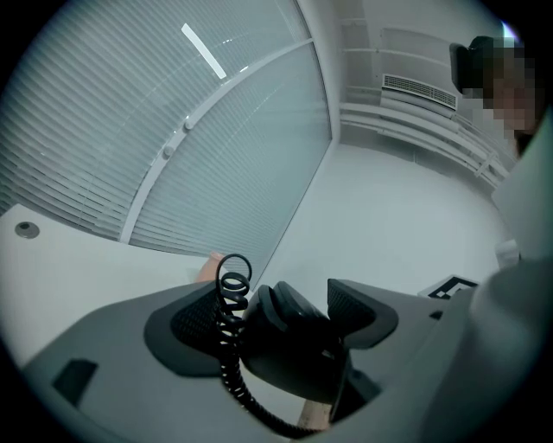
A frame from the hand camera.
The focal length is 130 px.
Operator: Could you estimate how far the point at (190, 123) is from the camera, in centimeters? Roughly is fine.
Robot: 32 cm
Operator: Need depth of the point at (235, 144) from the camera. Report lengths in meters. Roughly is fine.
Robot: 0.51 m
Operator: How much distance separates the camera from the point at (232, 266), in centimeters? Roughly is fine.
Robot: 82 cm
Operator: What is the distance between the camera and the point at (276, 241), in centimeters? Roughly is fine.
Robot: 122 cm
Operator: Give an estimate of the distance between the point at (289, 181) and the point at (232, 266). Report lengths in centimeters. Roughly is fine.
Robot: 76 cm
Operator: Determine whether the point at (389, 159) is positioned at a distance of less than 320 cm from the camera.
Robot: Yes
